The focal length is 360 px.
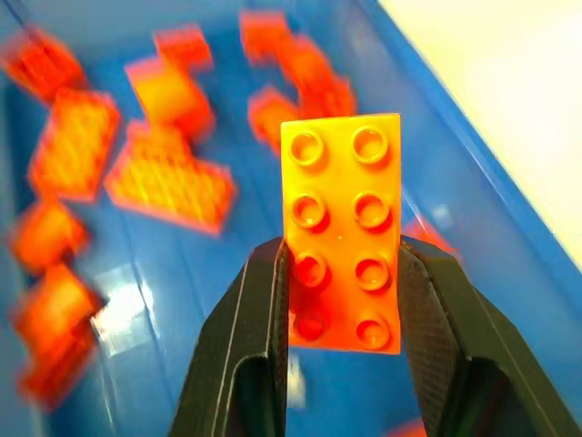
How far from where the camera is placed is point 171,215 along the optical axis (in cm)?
19.1

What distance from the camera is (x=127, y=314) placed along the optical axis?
173 millimetres

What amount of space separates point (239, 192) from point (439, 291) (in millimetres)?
148

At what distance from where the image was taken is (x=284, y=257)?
85mm

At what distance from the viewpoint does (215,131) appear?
0.217m

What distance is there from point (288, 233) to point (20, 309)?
14.5 centimetres

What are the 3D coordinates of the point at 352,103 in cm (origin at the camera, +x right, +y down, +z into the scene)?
(3.8, -6.8, 21.4)

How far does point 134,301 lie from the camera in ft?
0.576

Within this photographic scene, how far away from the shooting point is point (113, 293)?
0.579ft

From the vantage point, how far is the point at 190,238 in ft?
0.623

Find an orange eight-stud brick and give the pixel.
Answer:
(343, 228)

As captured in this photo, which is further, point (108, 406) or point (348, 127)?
point (108, 406)

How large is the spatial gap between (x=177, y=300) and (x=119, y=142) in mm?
102

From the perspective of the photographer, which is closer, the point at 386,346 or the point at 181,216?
the point at 386,346

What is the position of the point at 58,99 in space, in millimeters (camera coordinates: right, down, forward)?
(-139, -71, 214)

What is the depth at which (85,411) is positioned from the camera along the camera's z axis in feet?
0.507

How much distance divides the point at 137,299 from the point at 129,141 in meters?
0.094

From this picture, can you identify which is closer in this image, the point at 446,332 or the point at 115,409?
the point at 446,332
